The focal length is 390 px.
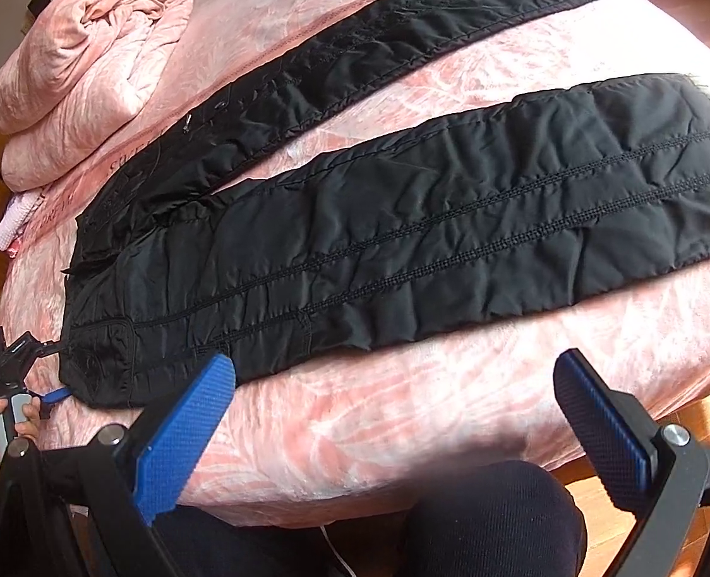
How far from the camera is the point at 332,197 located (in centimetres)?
36.8

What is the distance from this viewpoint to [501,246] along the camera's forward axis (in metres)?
0.28

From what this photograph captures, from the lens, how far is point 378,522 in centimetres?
68.1

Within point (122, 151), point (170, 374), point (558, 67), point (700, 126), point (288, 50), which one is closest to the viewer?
point (700, 126)

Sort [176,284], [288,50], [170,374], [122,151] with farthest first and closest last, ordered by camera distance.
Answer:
[122,151] > [288,50] > [176,284] > [170,374]

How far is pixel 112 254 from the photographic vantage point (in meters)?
0.50

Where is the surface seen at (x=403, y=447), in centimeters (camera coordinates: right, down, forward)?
(3.2, 11.5, 26.2)

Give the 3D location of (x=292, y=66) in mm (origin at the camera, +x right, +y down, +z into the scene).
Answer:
(-97, -311, 484)

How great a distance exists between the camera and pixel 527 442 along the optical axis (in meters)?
0.25

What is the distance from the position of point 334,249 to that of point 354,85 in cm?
21.5

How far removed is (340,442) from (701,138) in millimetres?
413

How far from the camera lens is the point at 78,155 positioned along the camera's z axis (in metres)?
0.75

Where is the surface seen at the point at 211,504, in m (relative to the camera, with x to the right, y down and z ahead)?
(-0.153, 0.227, 0.341)

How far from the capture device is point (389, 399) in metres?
0.27

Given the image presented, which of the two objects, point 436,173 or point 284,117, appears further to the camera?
point 284,117

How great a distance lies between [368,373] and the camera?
0.29 meters

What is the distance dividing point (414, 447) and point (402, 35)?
18.23 inches

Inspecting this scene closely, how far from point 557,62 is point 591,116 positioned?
0.09 metres

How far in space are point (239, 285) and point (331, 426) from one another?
0.568ft

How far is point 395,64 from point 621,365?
15.55 inches

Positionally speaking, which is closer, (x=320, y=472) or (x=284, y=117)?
(x=320, y=472)

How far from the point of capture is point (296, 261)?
361mm

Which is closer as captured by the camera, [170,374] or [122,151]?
[170,374]
